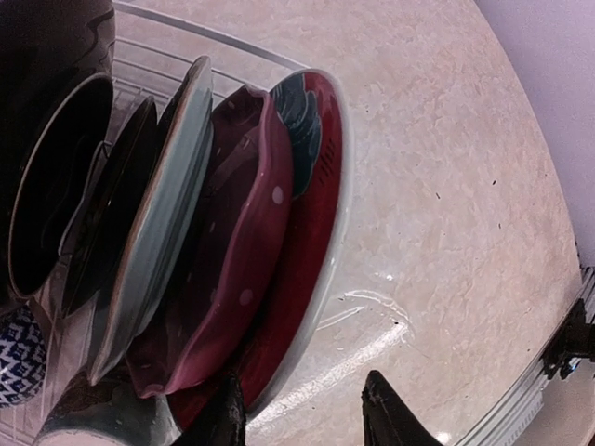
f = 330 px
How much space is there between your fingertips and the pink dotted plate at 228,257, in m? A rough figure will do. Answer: 0.05
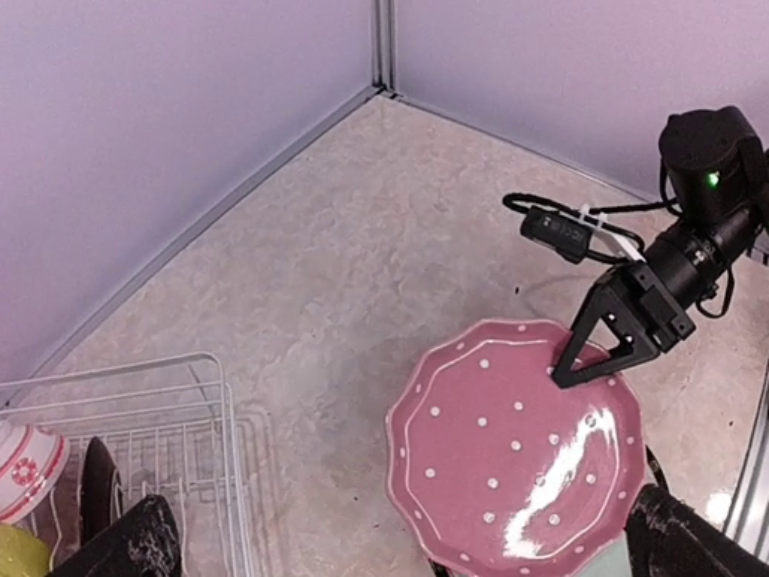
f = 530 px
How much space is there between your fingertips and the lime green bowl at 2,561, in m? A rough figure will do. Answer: 0.42
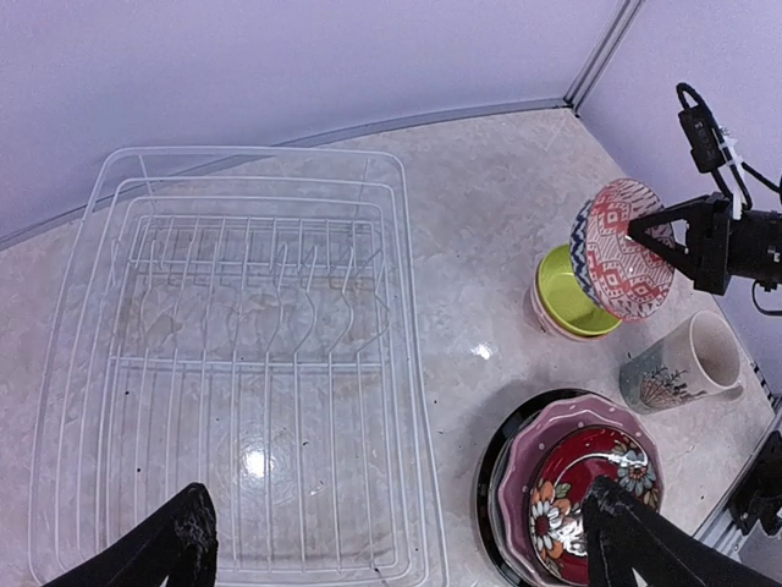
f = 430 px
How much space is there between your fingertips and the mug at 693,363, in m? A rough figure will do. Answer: 0.40
